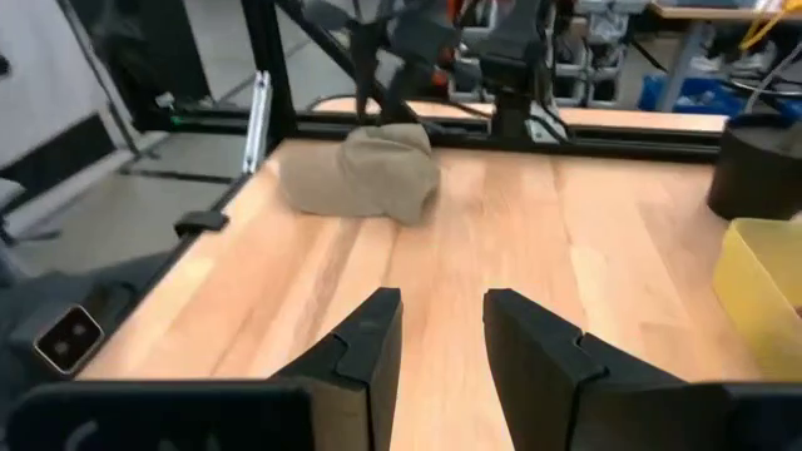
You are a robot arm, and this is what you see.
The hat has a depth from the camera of 47.9 cm.
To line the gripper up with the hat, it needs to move 4.6 cm left.
